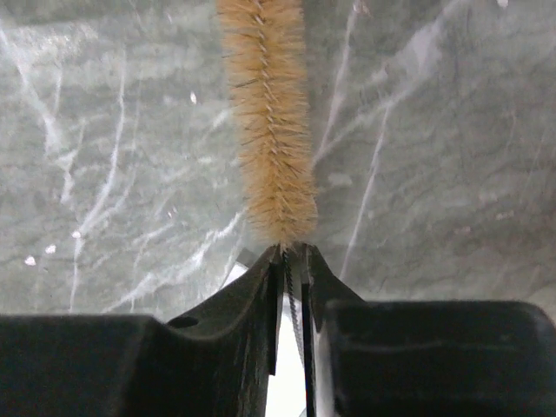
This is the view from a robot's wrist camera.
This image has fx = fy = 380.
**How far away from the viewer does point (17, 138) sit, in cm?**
15.1 centimeters

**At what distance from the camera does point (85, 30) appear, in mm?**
139 millimeters

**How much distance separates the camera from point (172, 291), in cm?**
16.2 centimeters

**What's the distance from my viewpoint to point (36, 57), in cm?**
14.3 centimeters

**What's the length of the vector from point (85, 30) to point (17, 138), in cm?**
4.9 centimeters

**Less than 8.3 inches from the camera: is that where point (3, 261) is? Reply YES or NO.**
YES

